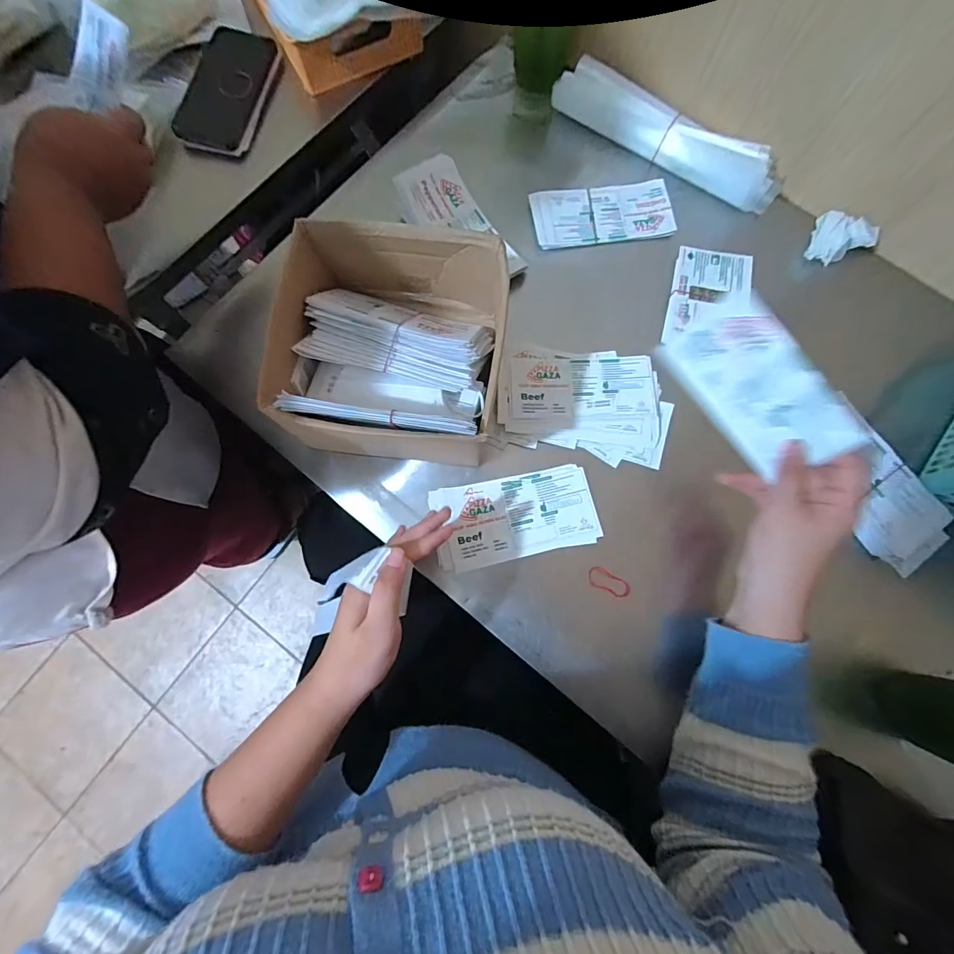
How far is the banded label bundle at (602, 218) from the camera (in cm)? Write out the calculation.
Opposite edges: (532, 222), (672, 207)
Physical size ≈ 16.0 cm
Size in the image = √((672 − 532)² + (222 − 207)²) = 141 px
Focal length ≈ 430 px
Distance from the camera = focal length × physical size ÷ size in the image = 430 × 16.0 ÷ 141 = 48.8 cm
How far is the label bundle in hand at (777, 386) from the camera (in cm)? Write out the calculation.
Opposite edges: (699, 312), (825, 463)
Physical size ≈ 15.7 cm
Size in the image = √((825 − 699)² + (463 − 312)²) = 197 px
Distance from the camera = focal length × physical size ÷ size in the image = 430 × 15.7 ÷ 197 = 34.3 cm
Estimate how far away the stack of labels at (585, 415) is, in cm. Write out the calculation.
Opposite edges: (498, 391), (672, 414)
Physical size ≈ 18.1 cm
Size in the image = √((672 − 498)² + (414 − 391)²) = 176 px
Distance from the camera = focal length × physical size ÷ size in the image = 430 × 18.1 ÷ 176 = 44.2 cm
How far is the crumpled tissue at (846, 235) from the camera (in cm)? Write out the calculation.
Opposite edges: (809, 238), (879, 238)
Physical size ≈ 7.6 cm
Size in the image = 879 − 809 = 70 px
Distance from the camera = focal length × physical size ÷ size in the image = 430 × 7.6 ÷ 70 = 46.7 cm
